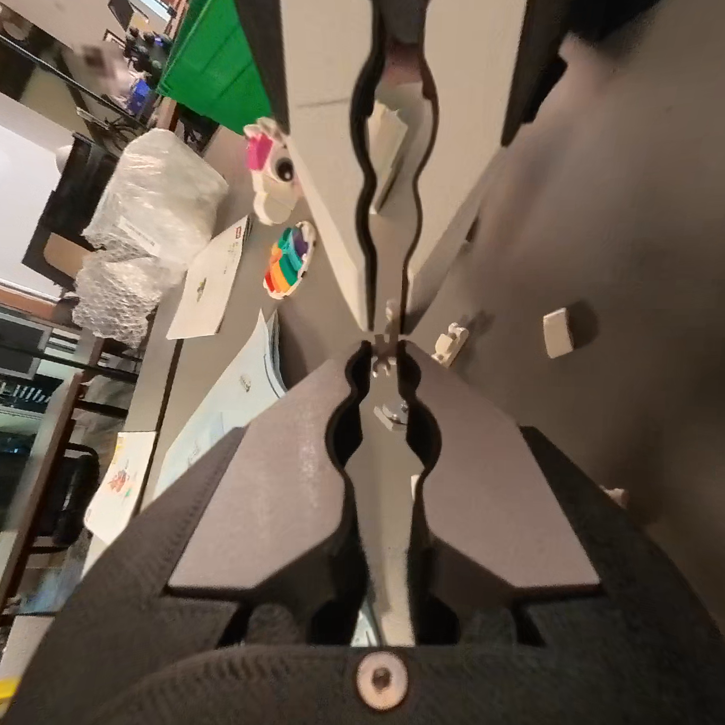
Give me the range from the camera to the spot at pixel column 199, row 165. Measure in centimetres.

52.2 centimetres

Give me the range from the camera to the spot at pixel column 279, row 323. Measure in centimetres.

33.0 centimetres

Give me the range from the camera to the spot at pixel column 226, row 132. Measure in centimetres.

68.2 centimetres

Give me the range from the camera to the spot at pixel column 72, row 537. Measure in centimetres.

243.9 centimetres

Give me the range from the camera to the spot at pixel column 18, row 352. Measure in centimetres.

182.9 centimetres

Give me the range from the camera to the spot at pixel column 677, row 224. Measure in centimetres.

13.0 centimetres

